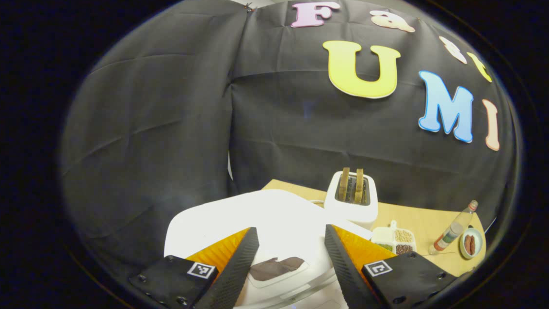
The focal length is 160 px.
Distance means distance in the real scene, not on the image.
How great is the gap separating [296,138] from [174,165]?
1.989ft

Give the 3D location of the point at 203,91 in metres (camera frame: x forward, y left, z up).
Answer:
(0.660, 0.358, 0.359)

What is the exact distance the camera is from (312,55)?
567 millimetres

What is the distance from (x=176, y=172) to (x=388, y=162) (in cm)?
97.9

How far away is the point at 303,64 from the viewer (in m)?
0.60

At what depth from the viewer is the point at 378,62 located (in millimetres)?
444

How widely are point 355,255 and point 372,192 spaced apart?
0.39 meters

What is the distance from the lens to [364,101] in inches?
20.98

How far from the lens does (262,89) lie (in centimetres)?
73.7

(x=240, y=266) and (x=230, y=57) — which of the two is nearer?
(x=240, y=266)

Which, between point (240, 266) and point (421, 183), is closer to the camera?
point (240, 266)

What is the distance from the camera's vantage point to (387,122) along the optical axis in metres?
0.51

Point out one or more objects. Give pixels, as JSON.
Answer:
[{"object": "white rice cooker", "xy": [249, 219]}]

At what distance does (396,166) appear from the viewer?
1.774 ft

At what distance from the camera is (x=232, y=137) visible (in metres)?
0.94

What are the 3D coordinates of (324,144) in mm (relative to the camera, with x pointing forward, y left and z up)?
(689, -231, 53)

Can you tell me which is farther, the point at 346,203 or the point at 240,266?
the point at 346,203

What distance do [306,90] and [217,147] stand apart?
557mm
